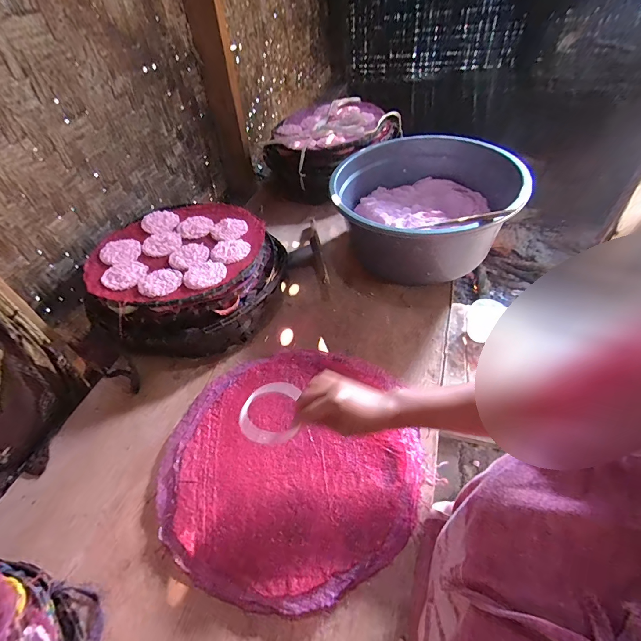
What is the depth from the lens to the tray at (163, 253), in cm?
73.6
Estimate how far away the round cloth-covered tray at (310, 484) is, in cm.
54.3
